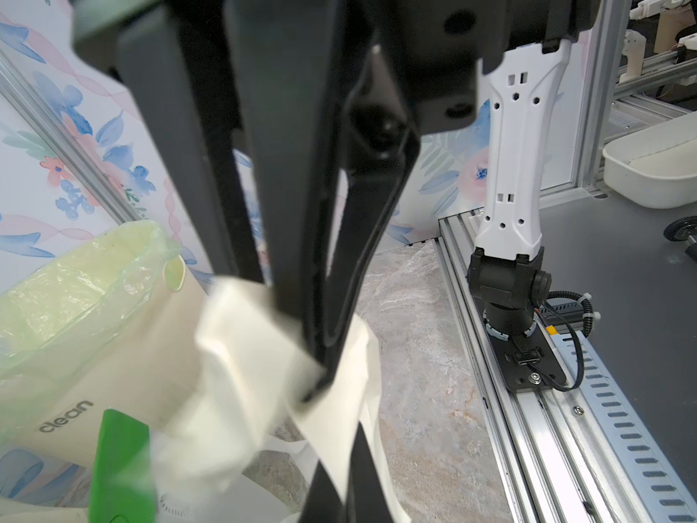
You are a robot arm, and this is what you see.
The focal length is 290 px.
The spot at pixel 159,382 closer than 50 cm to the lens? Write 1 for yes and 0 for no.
1
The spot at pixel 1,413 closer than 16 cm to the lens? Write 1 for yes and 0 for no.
0
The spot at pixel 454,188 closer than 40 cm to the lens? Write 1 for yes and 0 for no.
0
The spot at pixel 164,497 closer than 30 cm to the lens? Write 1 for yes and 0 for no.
1
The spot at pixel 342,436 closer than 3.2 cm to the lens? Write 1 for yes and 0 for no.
0
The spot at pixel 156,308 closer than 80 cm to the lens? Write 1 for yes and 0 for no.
1
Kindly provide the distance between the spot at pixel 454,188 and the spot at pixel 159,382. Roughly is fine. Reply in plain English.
Measured point to point, the spot at pixel 454,188 and the spot at pixel 159,382 are 63 cm apart.
